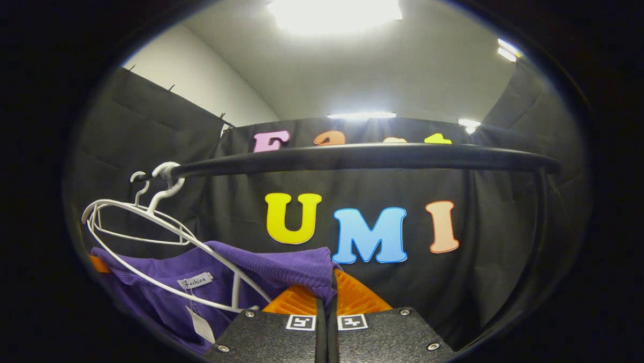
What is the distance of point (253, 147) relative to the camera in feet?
3.823

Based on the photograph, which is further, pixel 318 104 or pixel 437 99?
pixel 318 104

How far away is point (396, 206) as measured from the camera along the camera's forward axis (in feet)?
2.708

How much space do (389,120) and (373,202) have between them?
653 millimetres

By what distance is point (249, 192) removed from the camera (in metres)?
1.024

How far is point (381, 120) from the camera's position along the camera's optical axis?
1056 mm

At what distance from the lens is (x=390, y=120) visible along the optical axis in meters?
1.045

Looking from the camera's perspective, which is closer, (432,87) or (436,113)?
(432,87)

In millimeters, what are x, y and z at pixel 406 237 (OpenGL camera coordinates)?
(424, -315, -748)

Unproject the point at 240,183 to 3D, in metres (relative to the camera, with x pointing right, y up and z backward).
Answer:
(-0.546, -0.011, -1.051)

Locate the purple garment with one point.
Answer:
[196,276]

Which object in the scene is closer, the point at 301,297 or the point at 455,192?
the point at 301,297

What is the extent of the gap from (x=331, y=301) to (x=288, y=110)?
3.020 m

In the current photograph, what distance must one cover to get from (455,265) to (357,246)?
1.965ft

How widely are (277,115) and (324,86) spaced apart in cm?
109.6

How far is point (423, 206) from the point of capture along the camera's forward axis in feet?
2.606

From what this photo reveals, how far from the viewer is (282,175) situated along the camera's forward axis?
1.030 metres

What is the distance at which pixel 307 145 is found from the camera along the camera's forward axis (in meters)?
1.086

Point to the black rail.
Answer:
[357,156]
